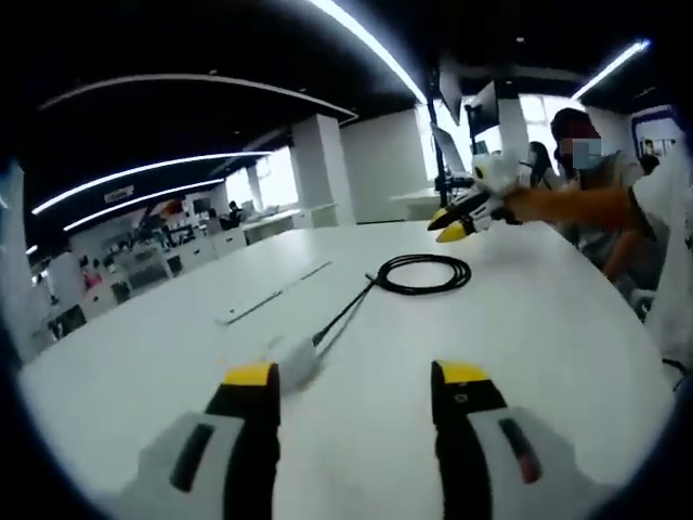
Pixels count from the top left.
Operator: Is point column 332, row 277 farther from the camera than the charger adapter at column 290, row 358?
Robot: Yes
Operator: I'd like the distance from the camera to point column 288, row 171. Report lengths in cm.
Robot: 518.3
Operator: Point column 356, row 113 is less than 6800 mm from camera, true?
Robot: Yes
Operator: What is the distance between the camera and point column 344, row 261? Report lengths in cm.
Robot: 52.1
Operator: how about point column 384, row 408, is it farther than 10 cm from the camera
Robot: Yes
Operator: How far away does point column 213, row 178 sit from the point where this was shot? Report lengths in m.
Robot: 5.357
